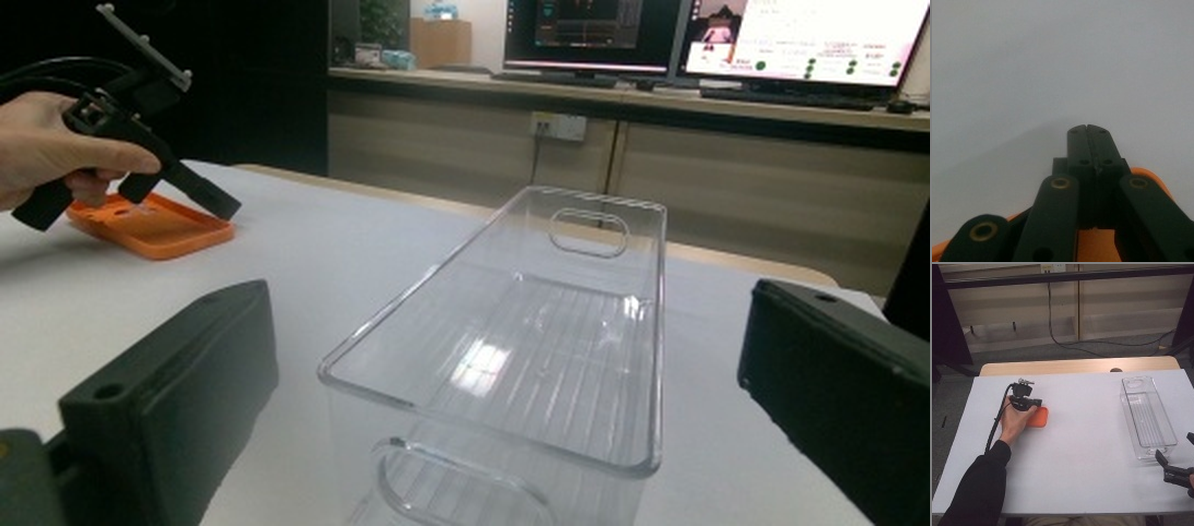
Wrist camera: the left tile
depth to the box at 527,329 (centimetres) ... 30.8
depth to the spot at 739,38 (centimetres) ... 150.3
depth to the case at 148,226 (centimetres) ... 42.8
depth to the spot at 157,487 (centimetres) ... 5.6
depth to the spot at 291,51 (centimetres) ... 136.8
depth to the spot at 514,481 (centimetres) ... 12.6
